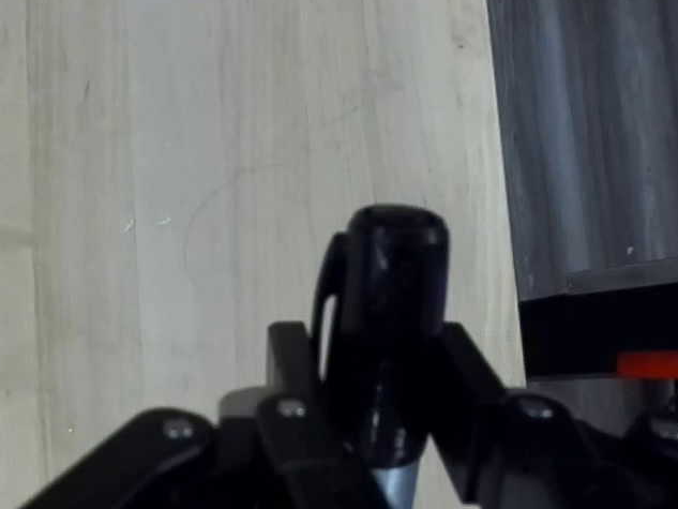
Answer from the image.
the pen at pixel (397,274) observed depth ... 0.148 metres
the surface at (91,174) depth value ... 0.322 metres
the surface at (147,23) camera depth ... 0.346 metres
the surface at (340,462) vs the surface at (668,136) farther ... the surface at (668,136)
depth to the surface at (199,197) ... 0.342 metres
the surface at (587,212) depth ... 1.661 metres
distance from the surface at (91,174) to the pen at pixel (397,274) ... 0.211 metres
